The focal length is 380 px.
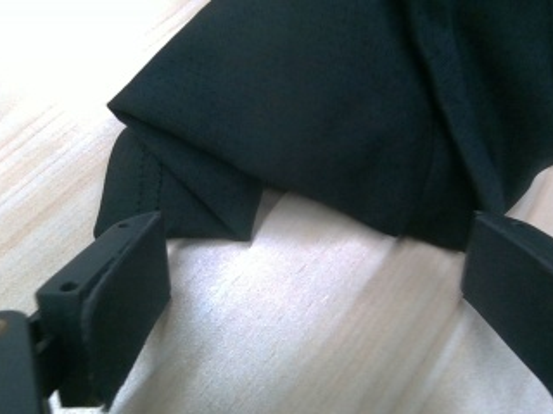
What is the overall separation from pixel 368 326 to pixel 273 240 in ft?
0.121

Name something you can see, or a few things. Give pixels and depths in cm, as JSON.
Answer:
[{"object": "cloth", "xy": [327, 111], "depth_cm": 10.2}]

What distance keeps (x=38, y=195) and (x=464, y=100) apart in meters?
0.129

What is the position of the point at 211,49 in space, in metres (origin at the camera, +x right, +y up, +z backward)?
(-0.018, 0.044, -0.105)

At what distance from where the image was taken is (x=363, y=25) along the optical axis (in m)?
0.097

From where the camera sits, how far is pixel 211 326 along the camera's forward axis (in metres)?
0.103

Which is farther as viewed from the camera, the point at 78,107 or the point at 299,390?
the point at 78,107

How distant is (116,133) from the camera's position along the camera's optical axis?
0.433 ft

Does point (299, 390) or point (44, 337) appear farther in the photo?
point (299, 390)

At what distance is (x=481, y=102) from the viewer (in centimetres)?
9.9

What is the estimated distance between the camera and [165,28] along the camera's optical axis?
15.3 cm

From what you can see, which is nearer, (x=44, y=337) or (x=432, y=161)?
(x=44, y=337)

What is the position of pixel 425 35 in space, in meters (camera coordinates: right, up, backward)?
(0.038, 0.044, -0.094)

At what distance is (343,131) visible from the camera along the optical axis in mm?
103

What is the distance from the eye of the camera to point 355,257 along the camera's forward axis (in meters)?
0.113

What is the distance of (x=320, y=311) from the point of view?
0.348ft

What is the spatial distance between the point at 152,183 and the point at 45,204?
37mm

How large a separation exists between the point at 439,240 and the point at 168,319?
0.083 meters
